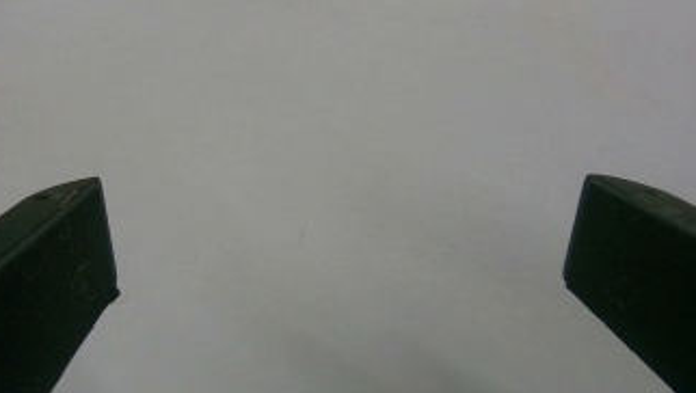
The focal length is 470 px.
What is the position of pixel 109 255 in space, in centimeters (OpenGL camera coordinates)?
(-4.4, -1.1, -8.4)

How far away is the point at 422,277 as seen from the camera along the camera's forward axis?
15.3cm

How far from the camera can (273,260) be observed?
161mm

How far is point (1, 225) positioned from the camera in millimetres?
67

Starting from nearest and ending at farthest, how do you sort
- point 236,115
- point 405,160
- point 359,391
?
point 359,391 < point 405,160 < point 236,115

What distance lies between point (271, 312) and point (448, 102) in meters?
0.123

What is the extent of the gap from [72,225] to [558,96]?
198 millimetres

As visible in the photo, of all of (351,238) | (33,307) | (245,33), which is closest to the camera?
(33,307)

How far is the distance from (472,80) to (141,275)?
0.545 ft

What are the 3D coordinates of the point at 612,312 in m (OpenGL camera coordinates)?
(0.045, -0.020, -0.084)

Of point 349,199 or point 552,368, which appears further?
point 349,199

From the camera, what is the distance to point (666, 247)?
7.4cm

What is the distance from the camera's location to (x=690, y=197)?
0.167m

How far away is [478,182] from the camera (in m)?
0.179

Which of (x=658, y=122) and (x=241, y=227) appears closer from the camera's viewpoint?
(x=241, y=227)

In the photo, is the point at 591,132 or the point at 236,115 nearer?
the point at 591,132

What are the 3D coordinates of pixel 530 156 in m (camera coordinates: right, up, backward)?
(0.069, 0.015, -0.187)

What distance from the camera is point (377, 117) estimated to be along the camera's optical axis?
21.0cm

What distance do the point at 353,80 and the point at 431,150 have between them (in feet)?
0.201

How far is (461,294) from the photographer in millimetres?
148

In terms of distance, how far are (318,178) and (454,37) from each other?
0.392ft

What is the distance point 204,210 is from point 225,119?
56 millimetres

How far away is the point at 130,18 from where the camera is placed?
0.971 feet
